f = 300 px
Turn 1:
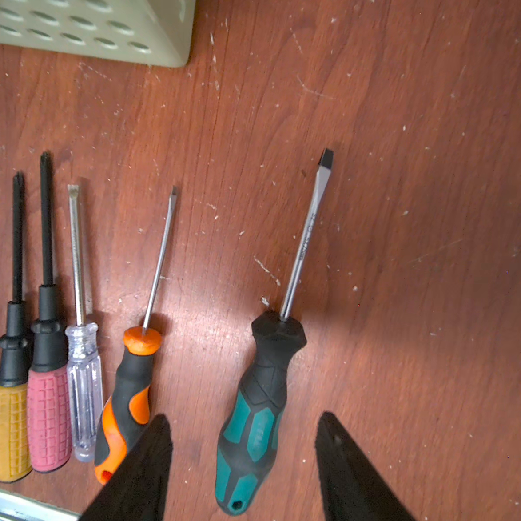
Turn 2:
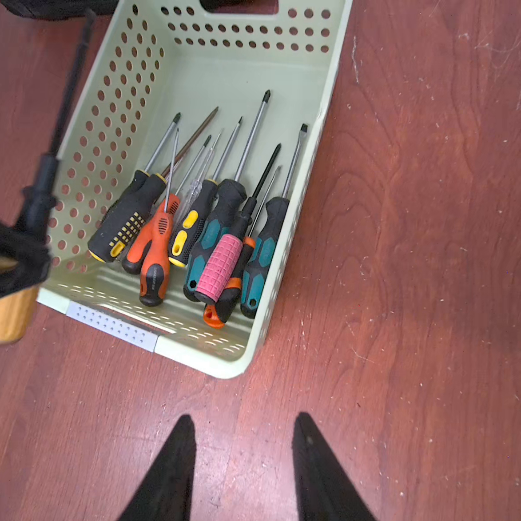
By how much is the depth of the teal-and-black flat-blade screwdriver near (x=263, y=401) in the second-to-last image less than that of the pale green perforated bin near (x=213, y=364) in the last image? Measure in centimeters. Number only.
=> 4.7
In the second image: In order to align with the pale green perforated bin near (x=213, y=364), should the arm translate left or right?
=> left
